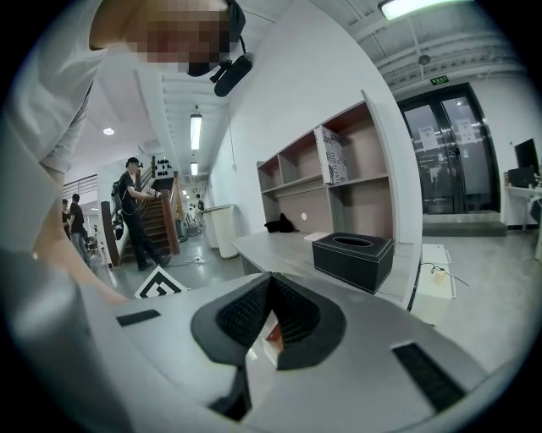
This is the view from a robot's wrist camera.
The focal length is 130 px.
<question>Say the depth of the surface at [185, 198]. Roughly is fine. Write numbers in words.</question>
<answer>four hundred twenty-six centimetres</answer>
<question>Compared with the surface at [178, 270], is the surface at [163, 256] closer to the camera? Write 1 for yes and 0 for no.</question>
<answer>0</answer>
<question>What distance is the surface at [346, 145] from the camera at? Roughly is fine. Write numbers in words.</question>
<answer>fifty-four centimetres</answer>
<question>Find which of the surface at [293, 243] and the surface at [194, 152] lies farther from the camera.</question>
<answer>the surface at [194, 152]</answer>
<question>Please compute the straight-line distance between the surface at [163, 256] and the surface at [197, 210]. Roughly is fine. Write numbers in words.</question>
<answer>two hundred sixty-three centimetres</answer>
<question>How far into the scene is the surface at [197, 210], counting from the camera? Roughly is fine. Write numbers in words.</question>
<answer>four hundred forty-three centimetres</answer>
